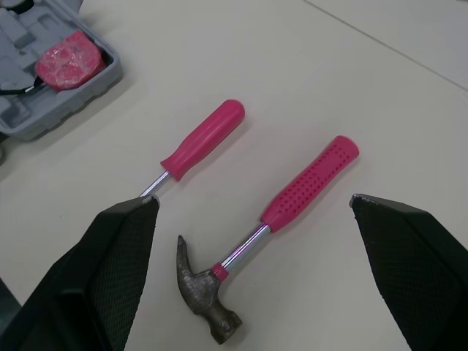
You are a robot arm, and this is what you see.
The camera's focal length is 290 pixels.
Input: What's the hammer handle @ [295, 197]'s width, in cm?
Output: About 2.1 cm across.
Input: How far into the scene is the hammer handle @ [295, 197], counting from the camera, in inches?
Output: The depth is 8.5 in.
